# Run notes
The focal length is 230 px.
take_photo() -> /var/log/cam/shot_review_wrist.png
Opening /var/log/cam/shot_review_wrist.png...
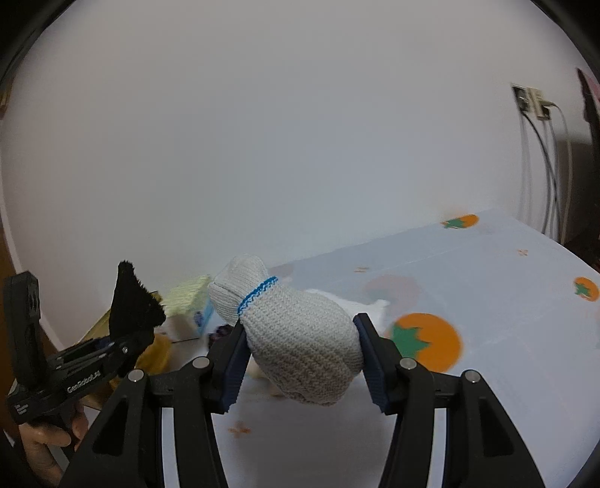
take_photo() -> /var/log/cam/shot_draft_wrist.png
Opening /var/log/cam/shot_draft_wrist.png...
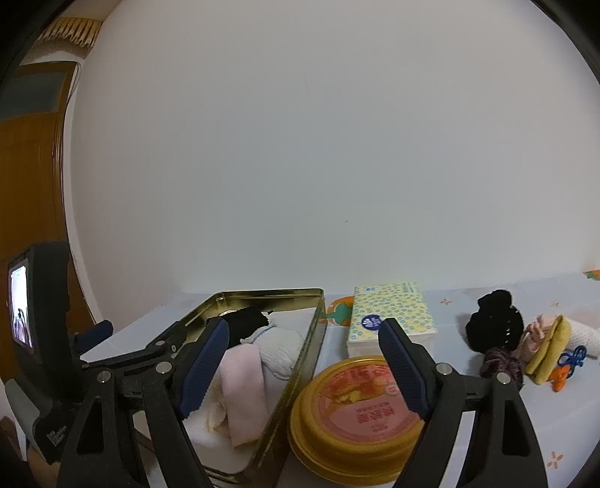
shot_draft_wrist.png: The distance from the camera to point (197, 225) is 47.1 cm.
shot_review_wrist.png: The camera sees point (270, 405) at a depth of 21.2 cm.
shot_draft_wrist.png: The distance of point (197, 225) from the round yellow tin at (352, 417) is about 46.9 cm.
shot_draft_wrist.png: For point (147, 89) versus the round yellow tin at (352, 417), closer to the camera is the round yellow tin at (352, 417).
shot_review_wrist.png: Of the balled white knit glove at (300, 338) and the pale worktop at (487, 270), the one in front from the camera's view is the balled white knit glove.
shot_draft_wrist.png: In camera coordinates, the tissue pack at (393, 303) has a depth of 24.5 cm.
